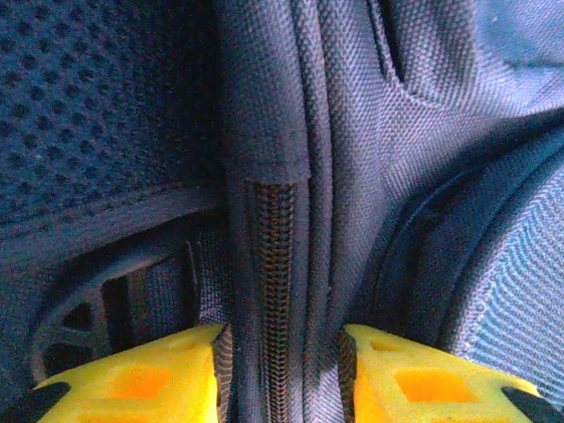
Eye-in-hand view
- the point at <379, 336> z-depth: 8.2cm.
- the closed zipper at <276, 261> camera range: 7.3cm.
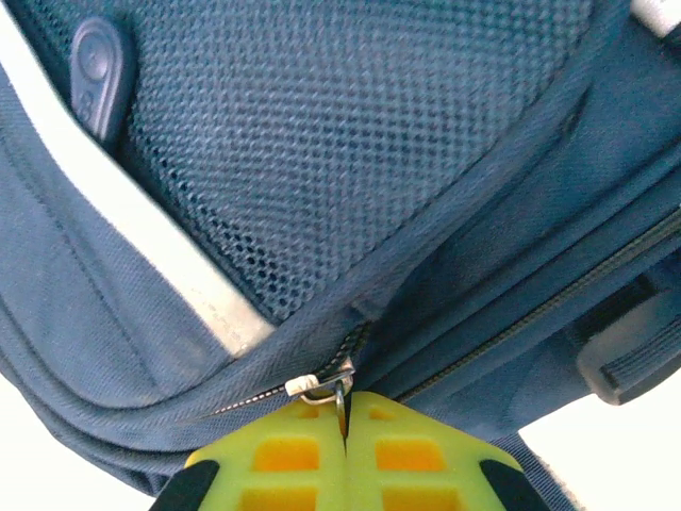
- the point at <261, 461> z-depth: 6.8cm.
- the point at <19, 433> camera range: 26.7cm.
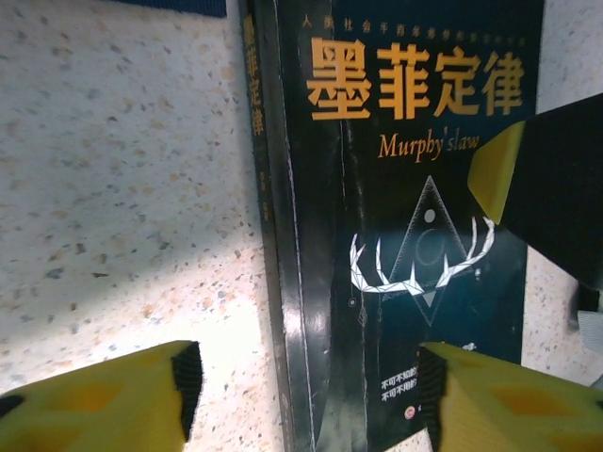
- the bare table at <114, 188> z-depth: 11.3cm.
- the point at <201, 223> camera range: 12.7cm.
